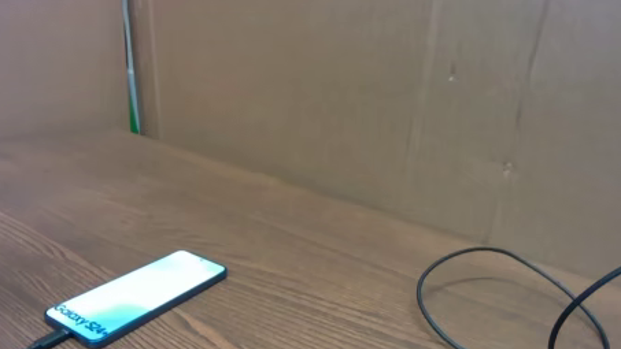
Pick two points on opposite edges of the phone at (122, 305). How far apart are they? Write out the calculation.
Real size ≈ 15.4 cm
Edge pixels: (68, 330), (217, 264)
Size in the image = √((217 − 68)² + (330 − 264)²) = 163 px
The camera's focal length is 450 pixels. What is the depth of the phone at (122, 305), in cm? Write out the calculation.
Depth = focal length × real size / size in the image = 450 × 15.4 / 163 = 42.5 cm
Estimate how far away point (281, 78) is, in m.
0.775
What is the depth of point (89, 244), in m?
0.524
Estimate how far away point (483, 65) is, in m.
0.579
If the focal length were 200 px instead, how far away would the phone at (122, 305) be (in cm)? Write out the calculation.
Depth = focal length × real size / size in the image = 200 × 15.4 / 163 = 18.9 cm
